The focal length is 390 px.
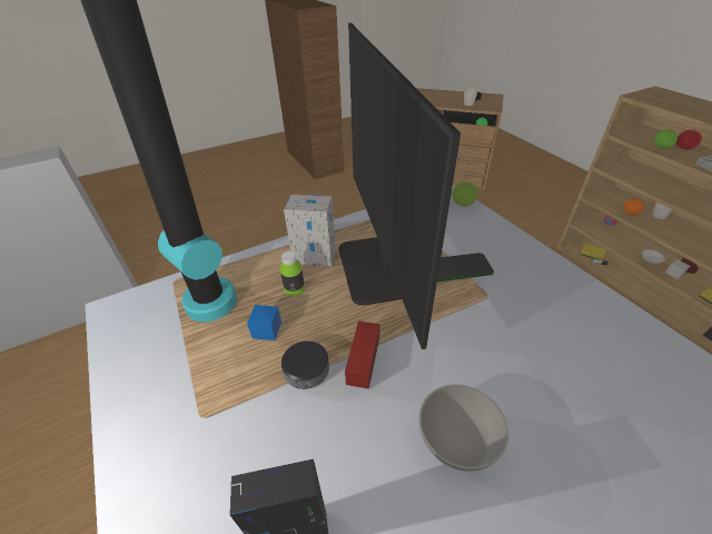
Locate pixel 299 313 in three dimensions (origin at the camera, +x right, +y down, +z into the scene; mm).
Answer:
(-120, 98, 826)

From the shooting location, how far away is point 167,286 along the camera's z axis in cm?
90.0

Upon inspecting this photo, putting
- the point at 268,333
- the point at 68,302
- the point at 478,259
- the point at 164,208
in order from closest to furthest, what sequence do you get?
1. the point at 164,208
2. the point at 268,333
3. the point at 478,259
4. the point at 68,302

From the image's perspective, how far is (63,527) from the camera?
47.05 inches

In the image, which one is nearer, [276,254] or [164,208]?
[164,208]

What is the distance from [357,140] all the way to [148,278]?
158.6 cm

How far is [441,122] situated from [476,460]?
0.486 m

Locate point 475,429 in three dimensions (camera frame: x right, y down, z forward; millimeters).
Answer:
(193, 263, 626)

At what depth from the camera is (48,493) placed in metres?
1.269

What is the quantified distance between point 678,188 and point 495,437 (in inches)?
65.64

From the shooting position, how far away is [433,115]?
0.448m

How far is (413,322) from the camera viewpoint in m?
0.675

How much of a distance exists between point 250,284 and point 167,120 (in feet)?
1.333

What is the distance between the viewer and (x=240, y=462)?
0.603 metres

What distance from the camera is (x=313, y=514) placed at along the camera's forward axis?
17.21 inches

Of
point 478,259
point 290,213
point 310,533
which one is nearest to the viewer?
point 310,533

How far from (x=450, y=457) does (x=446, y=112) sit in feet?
7.630

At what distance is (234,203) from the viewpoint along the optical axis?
2559 millimetres

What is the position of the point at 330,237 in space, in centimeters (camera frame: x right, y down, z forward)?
(-5.8, -6.9, 90.2)

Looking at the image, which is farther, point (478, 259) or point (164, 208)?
point (478, 259)

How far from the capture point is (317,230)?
0.868 metres

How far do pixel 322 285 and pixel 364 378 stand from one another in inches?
11.05
